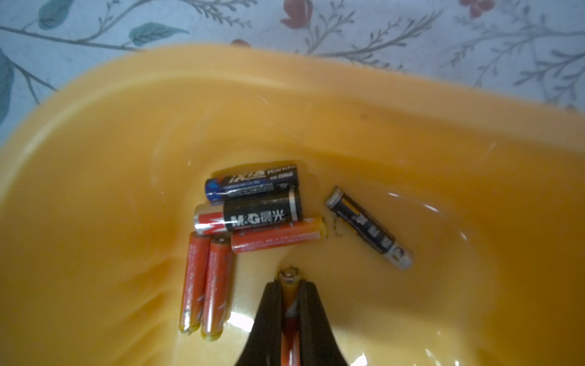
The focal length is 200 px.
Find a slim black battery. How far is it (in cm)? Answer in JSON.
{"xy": [374, 234], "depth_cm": 8.8}
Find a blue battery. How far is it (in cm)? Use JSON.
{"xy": [275, 179], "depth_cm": 8.9}
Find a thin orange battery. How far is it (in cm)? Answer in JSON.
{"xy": [299, 231], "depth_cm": 9.0}
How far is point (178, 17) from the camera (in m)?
0.106
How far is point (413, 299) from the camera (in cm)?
9.6
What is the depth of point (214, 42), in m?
0.104
